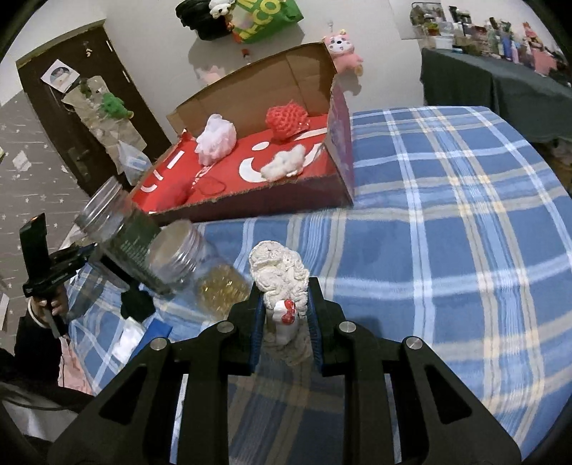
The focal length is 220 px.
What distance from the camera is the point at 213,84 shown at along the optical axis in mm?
359

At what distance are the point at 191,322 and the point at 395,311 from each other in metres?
0.158

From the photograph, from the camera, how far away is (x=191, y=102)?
0.394 m

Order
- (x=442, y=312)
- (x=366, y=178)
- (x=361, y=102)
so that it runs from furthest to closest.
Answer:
(x=361, y=102)
(x=366, y=178)
(x=442, y=312)

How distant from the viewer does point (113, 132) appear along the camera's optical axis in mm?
1032

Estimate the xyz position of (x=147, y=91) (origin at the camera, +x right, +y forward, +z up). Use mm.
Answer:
(-1041, 1194, 1042)

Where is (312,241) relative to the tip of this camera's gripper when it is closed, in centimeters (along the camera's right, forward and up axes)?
(2.2, 4.8, 2.6)

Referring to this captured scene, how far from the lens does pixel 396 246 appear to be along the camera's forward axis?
0.145 meters

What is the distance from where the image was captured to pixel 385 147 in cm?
23.1

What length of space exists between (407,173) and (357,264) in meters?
0.113

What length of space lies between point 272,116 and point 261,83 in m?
0.109

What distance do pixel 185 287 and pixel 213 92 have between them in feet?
1.336

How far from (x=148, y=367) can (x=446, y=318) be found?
5.71 inches

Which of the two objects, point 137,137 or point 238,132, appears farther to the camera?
point 137,137

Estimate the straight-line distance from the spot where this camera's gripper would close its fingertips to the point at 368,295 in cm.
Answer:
5.3

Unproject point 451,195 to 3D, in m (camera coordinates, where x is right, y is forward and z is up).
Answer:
(0.145, 0.150, 0.028)

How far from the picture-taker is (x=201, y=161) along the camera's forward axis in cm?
40.5

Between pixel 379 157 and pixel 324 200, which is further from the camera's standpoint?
pixel 379 157

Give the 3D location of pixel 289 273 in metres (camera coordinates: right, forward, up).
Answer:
(0.003, 0.107, -0.022)

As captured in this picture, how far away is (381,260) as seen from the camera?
0.143 metres

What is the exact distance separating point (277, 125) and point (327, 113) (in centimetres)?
11.7

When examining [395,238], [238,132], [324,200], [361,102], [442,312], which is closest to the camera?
[442,312]

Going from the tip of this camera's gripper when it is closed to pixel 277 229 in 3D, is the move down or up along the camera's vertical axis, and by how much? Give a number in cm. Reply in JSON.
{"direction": "up", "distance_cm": 3.5}

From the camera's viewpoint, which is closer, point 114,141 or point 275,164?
point 275,164

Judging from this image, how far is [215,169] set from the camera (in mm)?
374

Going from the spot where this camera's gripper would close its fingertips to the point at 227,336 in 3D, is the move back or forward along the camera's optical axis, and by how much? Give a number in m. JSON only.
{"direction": "back", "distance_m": 0.058}

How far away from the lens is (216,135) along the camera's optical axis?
36.3 cm
